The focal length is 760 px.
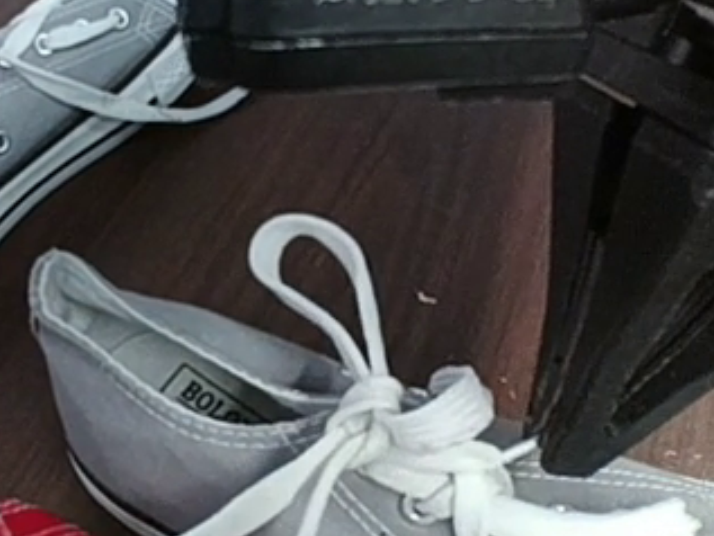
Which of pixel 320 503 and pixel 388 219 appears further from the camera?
pixel 388 219

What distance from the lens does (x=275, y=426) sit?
0.174 m

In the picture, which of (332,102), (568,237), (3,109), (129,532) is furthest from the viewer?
(332,102)

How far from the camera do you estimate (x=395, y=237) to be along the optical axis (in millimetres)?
278

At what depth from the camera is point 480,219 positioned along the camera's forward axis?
11.16 inches

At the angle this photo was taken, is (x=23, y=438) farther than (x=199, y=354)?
Yes

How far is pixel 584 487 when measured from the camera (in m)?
0.181

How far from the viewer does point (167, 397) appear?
17.6 centimetres

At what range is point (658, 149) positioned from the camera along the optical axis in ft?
0.373

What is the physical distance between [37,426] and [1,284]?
0.208ft

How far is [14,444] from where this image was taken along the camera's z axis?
230mm

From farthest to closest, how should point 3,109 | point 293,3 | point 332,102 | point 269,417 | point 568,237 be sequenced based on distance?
point 332,102 > point 3,109 > point 269,417 > point 568,237 > point 293,3

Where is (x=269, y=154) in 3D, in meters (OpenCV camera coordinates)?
(-0.035, -0.046, 0.301)

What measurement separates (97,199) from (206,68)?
22.4cm

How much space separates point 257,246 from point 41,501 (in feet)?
0.367

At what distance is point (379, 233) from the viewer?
280 millimetres

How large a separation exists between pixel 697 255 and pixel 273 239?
6.49 inches

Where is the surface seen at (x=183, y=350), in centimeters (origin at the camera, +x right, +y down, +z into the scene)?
(-4.4, 2.1, 19.1)

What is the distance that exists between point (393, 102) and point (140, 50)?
0.108 m

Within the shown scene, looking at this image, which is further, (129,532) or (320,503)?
(129,532)

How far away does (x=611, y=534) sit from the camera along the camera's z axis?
6.22 inches

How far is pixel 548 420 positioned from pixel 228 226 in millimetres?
164

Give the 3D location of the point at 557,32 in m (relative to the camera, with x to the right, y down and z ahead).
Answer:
(0.025, -0.028, 0.088)
